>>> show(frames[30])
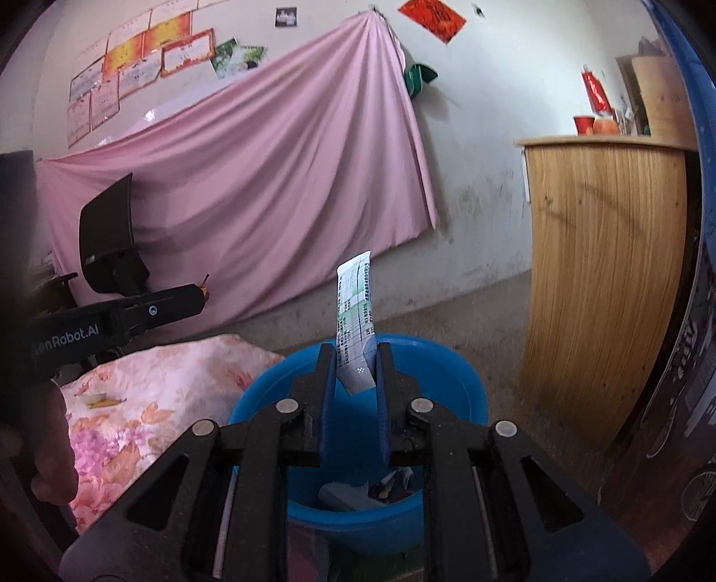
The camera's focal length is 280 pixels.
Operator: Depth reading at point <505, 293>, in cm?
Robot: Maybe 129.6 centimeters.
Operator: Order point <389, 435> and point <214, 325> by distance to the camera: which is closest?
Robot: Point <389, 435> is nearer.
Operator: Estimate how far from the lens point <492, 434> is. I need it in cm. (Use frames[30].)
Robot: About 6.3 centimeters.
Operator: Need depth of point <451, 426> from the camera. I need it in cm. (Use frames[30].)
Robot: I'd estimate 6.7 centimeters.
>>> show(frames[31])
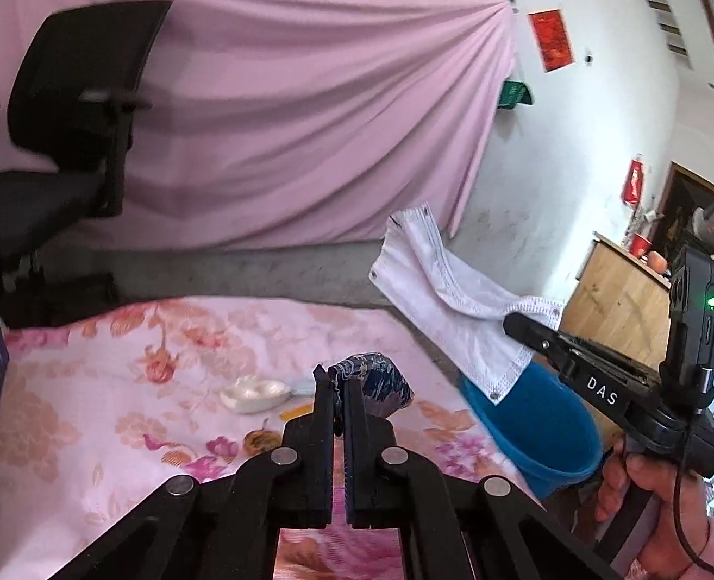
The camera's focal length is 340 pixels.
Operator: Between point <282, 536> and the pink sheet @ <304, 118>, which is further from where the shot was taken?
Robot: Farther: the pink sheet @ <304, 118>
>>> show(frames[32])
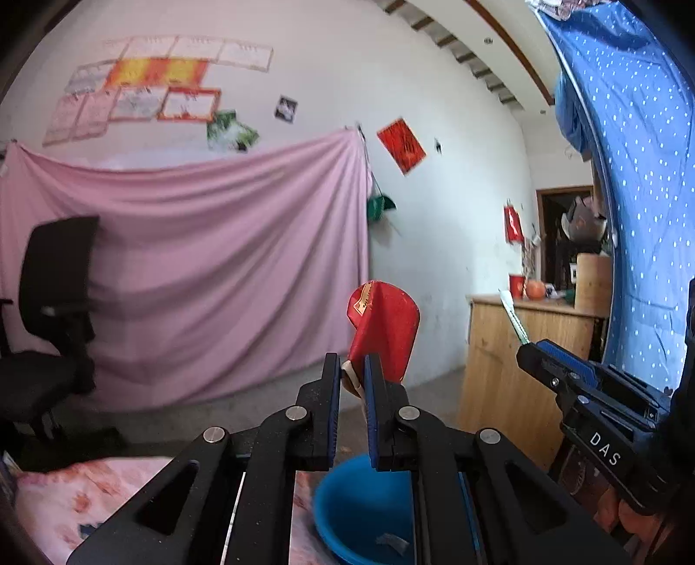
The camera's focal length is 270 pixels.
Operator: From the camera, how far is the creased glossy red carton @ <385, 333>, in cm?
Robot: I'd say 14.2 centimeters.
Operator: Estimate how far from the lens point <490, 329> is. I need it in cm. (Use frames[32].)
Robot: Depth: 71.3 centimeters.
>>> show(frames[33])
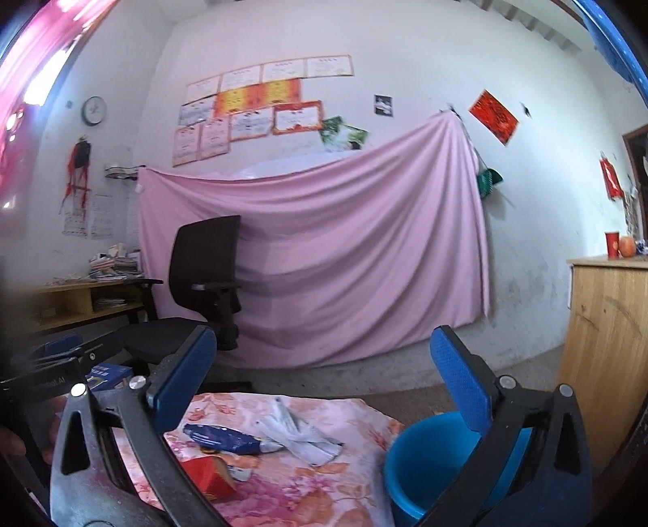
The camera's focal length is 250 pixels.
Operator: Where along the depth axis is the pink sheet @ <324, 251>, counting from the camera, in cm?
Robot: I'd say 114.4 centimeters.
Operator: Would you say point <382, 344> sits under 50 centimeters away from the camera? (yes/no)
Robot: No.
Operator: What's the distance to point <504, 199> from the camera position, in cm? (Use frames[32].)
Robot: The depth is 238.1 centimeters.
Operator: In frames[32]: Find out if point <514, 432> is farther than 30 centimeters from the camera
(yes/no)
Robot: Yes.
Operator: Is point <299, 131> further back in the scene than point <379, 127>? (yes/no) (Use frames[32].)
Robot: No.
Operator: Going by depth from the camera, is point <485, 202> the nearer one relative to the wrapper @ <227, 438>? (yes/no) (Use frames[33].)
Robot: No.
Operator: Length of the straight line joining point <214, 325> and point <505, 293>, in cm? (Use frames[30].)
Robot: That's roughly 143.2 centimeters.
